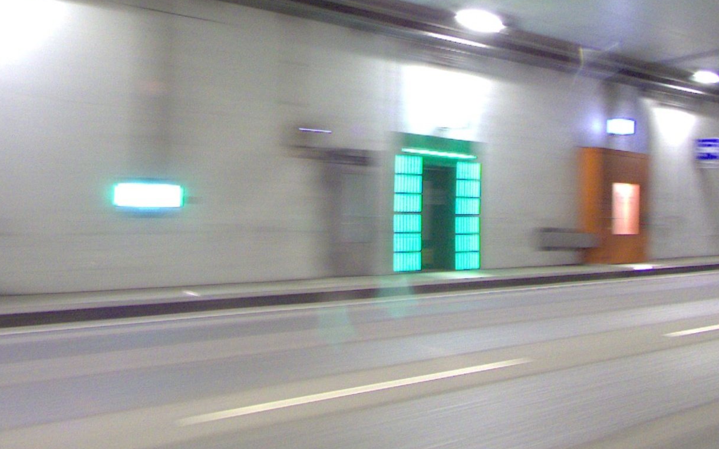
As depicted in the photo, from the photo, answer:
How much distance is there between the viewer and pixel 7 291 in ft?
23.6

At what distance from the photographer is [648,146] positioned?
16.4 m

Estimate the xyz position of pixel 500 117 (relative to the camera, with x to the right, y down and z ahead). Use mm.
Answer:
(3016, -2233, 12935)

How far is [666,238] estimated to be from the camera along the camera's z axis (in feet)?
55.9

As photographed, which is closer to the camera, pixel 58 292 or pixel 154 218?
pixel 58 292

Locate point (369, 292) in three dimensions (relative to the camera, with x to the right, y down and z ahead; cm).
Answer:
(14, 102, 927)

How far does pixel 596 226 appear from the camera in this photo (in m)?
14.4

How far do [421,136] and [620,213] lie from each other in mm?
6618

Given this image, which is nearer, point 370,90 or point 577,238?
point 370,90

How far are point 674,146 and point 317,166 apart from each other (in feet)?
39.9

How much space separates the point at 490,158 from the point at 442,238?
6.60 feet

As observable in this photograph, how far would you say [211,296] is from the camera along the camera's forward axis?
7824 mm

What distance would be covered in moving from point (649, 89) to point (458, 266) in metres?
8.39

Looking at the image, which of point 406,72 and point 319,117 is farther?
point 406,72

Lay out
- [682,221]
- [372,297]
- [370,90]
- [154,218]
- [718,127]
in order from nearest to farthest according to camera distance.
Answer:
[154,218]
[372,297]
[370,90]
[682,221]
[718,127]

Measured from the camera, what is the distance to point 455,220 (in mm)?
12152

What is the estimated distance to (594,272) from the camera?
12.8m

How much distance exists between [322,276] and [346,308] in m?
2.04

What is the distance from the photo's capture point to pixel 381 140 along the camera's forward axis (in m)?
11.0

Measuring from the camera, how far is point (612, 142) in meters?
15.5

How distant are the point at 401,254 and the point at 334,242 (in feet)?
5.20

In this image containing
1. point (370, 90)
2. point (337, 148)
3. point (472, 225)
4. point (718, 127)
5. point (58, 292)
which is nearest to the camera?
point (58, 292)

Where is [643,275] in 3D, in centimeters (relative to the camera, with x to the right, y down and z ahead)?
(601, 102, 1327)
